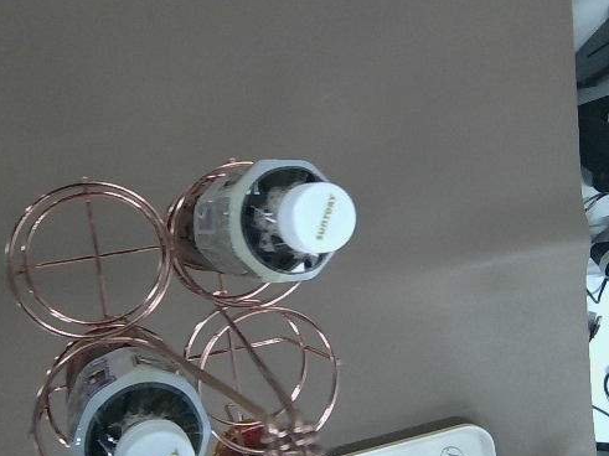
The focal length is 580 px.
Is the separation between the spot at <532, 377> and the camera under 1300 millimeters? Answer in JSON.

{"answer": true}

How far away does the spot at <412, 153> sit from the point where this was shot? Answer in millimeters. Answer in JSON.

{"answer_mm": 637}

What's the depth of the spot at <531, 402> in this frame? Answer in millimeters. Answer in JSON.

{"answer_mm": 706}

Which one is deeper in the image, the spot at <449, 426> or the spot at <174, 151>? Answer in JSON.

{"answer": "spot at <449, 426>"}

How far into the scene is the spot at <16, 399>, counting from the camera? Answer in millimeters. Answer in JSON.

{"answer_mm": 602}

How far back from the lens is the spot at <315, 302>? Answer in millimeters. Answer in JSON.

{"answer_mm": 643}

